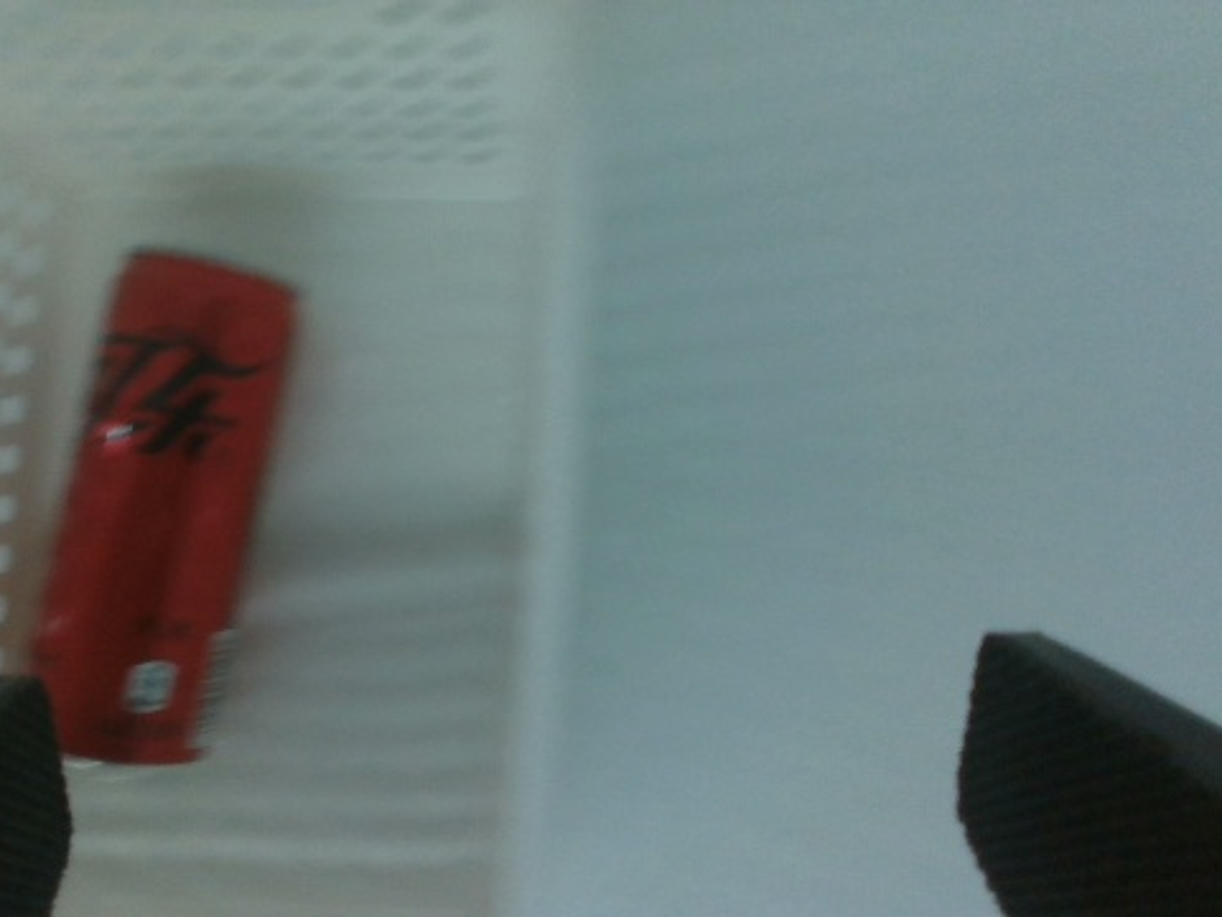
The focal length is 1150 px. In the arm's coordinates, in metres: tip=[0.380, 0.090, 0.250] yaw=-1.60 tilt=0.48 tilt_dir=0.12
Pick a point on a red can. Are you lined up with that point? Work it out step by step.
Red can: at (136, 635)
Going straight down, the gripper lands at: (546, 623)
Error right in the image ≈ -0.105 m
Error up in the image ≈ 0.005 m
Image right, in the arm's axes = (cos(yaw), sin(yaw)) = (cos(-1.60), sin(-1.60)) = (-0.029, -1.000)
Image up, in the arm's axes = (-sin(yaw), cos(yaw)) = (1.000, -0.029)
Move = error right × image right + error up × image up = -0.105 × (-0.029, -1.000) + 0.005 × (1.000, -0.029) = (0.008, 0.105) m
Target = tip + move = (0.380, 0.090) + (0.008, 0.105) = (0.388, 0.195) m
Distance to move = √(0.008² + 0.105²) = 0.105 m
Lined up (within 0.02 m)? 0.105 ≥ 0.02, so no
